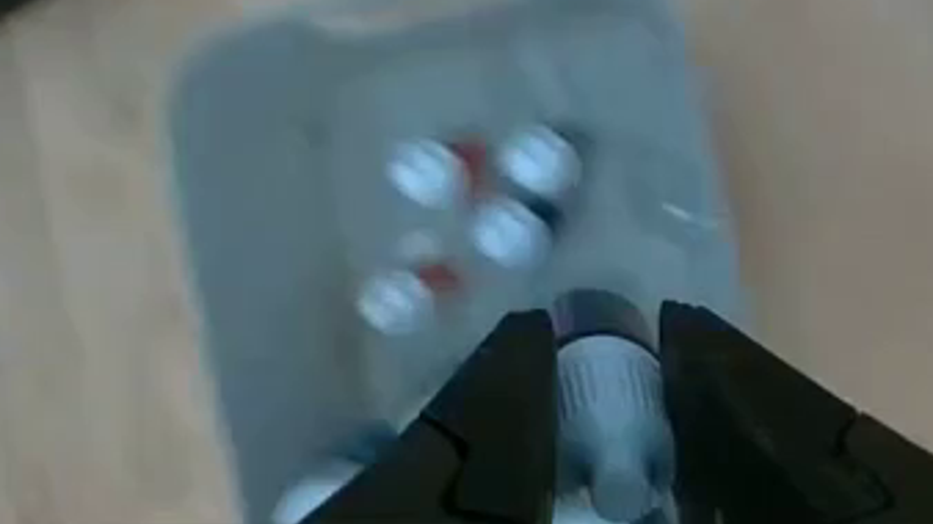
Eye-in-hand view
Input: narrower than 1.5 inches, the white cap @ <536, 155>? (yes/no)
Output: yes
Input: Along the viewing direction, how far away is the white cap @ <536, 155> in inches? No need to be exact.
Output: approx. 11 inches
